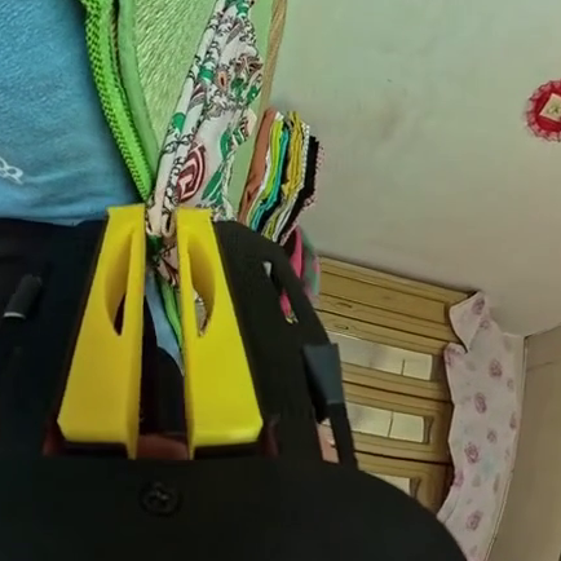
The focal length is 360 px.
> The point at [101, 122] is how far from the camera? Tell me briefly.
From where the picture was taken, the point at [101, 122] is about 166 millimetres away.
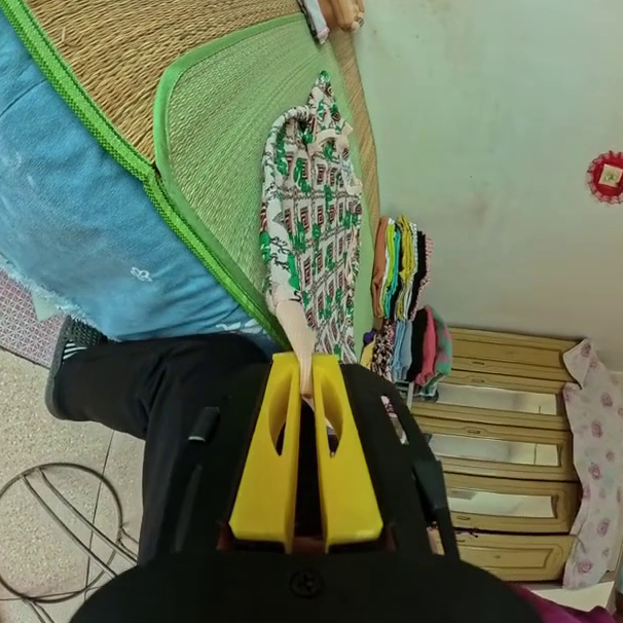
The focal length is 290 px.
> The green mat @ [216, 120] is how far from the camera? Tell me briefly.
From where the picture was taken, the green mat @ [216, 120] is about 314 millimetres away.
